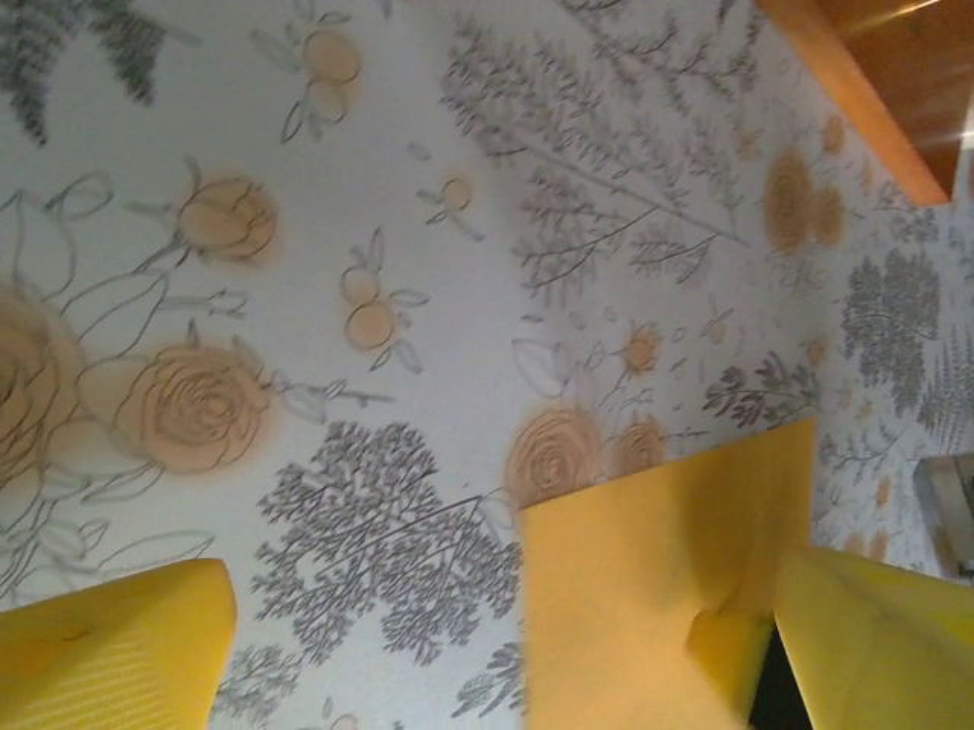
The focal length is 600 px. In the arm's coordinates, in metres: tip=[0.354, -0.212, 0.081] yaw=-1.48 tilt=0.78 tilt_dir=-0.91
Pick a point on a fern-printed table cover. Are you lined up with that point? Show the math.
Fern-printed table cover: at (370, 277)
Going straight down, the gripper lands at: (333, 498)
Offset right in the picture: about 0.010 m
Offset up in the picture: about 0.053 m
Picture right, in the arm's axes = (cos(yaw), sin(yaw)) = (cos(-1.48), sin(-1.48)) = (0.091, -0.996)
Picture up, in the arm's axes = (-sin(yaw), cos(yaw)) = (0.996, 0.091)
Move = offset right * picture right + offset up * picture up = 0.010 * (0.091, -0.996) + 0.053 * (0.996, 0.091) = (0.054, -0.005) m
Goal = tip + move = (0.354, -0.212) + (0.054, -0.005) = (0.408, -0.217) m
Length of the move = sqrt(0.054^2 + (-0.005)^2) = 0.054 m
Lined up (within 0.02 m)? 0.054 >= 0.02, so no
